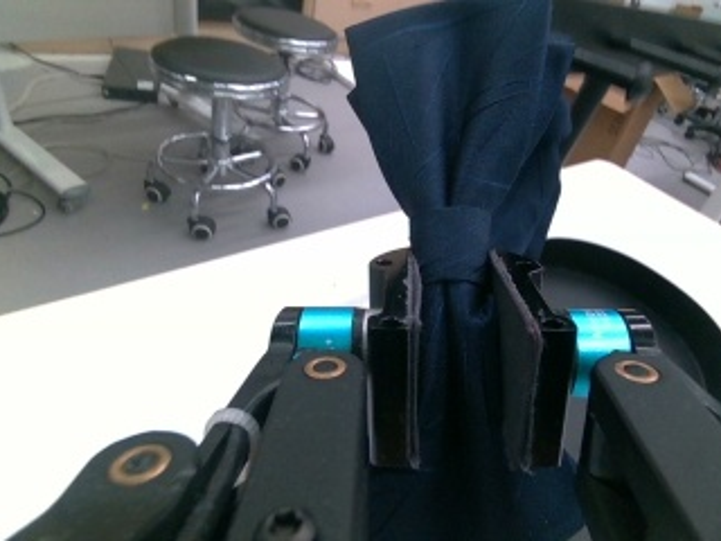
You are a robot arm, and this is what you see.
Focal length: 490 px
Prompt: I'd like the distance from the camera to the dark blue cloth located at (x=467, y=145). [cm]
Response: 10.3

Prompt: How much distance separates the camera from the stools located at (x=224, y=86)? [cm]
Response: 111.3

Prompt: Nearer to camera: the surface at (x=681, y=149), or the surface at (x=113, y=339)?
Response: surface at (x=113, y=339)

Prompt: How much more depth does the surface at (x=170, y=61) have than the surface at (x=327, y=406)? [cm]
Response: 106.1

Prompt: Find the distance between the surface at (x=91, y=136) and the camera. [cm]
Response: 159.1

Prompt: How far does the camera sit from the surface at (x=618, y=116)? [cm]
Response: 174.3

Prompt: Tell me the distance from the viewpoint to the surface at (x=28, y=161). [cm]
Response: 134.7

